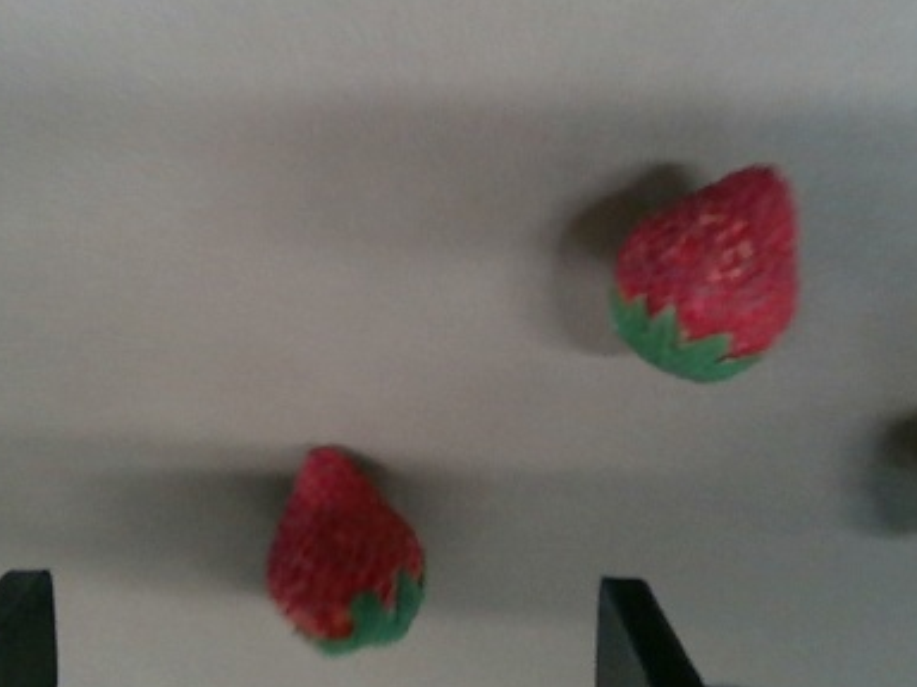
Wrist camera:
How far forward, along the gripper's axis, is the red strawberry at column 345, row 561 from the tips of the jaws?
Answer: 0.6 inches
